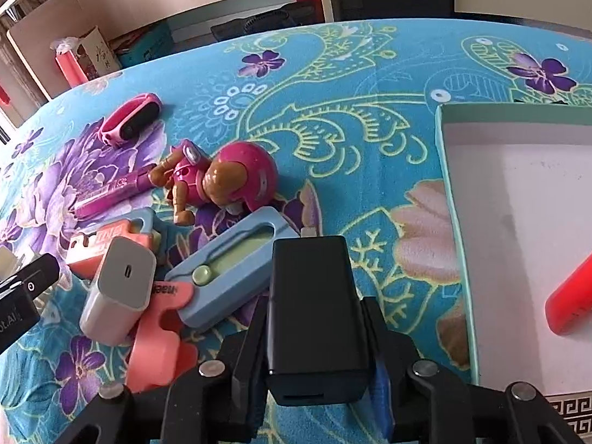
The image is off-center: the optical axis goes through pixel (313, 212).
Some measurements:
What is the 3D position of the blue cutter relative to the camera, given as x, y, z in centimetres with axes x right, y up, z backward?
-4.0, -2.5, -15.3

What are the camera-frame x, y, z coordinates of the white charger, in centimetres? The axes are x right, y up, z backward.
-8.9, -3.2, -13.2

